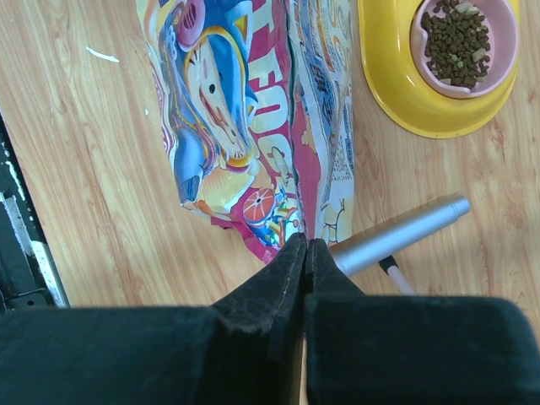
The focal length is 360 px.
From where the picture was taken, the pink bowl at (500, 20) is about 41.8 cm away.
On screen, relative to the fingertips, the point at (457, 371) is lower.
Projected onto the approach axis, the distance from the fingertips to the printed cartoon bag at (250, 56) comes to 8.2 cm.
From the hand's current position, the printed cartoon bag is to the left.
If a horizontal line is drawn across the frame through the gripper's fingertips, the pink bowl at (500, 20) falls above it.
